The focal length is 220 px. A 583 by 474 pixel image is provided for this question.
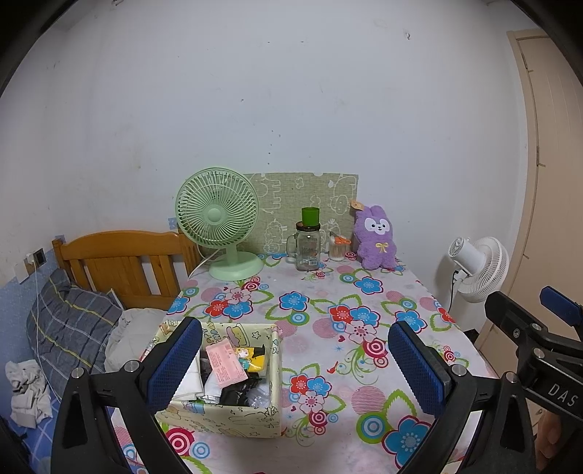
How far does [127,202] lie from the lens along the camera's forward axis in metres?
0.684

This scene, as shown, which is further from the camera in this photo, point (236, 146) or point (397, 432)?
point (236, 146)

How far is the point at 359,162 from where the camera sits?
0.690m

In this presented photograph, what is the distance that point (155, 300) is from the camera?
827mm

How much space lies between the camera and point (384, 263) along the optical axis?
678 millimetres

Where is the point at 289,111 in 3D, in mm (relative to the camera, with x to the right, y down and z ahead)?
(-13, -457, 611)

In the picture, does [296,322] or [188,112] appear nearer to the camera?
[296,322]

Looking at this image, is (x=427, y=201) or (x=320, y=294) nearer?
(x=320, y=294)

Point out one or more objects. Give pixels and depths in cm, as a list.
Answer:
- green desk fan (222, 226): 52.9 cm
- flowered table (328, 313): 49.9 cm
- small jar (337, 248): 72.7 cm
- white floor fan (477, 268): 66.2 cm
- wooden bed (124, 262): 75.1 cm
- purple plush rabbit (376, 237): 67.6 cm

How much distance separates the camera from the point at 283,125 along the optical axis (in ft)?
2.069

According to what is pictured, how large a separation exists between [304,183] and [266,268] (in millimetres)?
305

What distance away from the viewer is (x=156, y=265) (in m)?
0.772

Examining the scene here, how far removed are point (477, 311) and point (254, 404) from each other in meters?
1.477

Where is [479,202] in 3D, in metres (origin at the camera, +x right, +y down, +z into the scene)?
(0.861, -0.244, 0.750)

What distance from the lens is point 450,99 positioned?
565mm

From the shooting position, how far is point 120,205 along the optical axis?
0.685 meters

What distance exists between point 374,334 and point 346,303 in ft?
0.398

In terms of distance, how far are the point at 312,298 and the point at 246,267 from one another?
233mm
